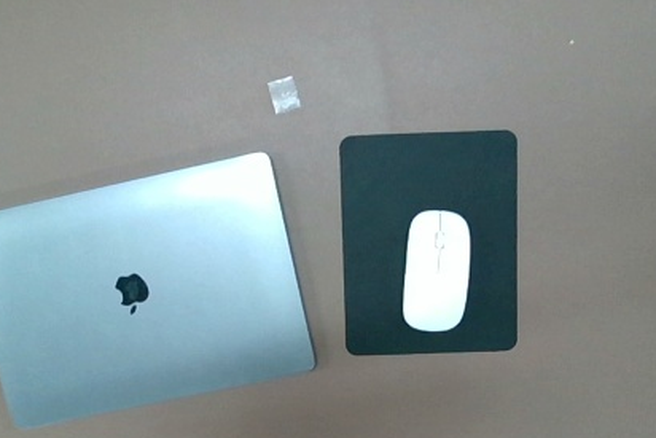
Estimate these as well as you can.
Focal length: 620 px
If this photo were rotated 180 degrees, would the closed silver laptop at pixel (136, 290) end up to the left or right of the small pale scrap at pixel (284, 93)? Right.
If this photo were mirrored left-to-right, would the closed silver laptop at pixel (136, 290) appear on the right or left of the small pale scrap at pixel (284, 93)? Right.
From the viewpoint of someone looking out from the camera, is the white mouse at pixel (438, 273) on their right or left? Right.
